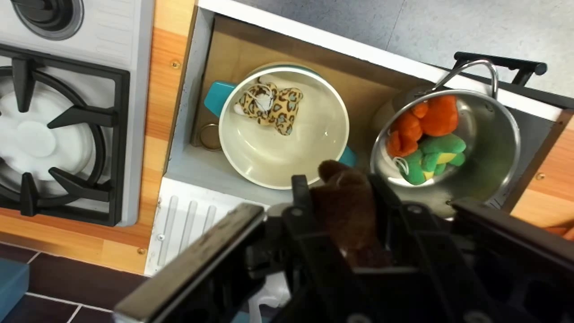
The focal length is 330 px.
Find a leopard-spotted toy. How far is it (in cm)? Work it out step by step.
Location: (267, 103)
Opposite edges: (260, 124), (277, 88)
Size in pixels = √((277 - 260)² + (124 - 88)²) = 40 px
Actual size ≈ 4.0 cm
Depth = focal length × actual size / size in pixels = 330 × 4.0 / 40 = 33.0 cm
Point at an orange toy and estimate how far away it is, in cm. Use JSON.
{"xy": [431, 119], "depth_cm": 30.1}
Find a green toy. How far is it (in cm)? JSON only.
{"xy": [441, 149], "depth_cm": 31.6}
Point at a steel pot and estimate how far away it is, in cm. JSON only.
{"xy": [487, 129], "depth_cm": 31.1}
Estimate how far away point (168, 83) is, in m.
0.268
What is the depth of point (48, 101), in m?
0.250
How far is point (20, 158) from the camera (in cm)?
26.9
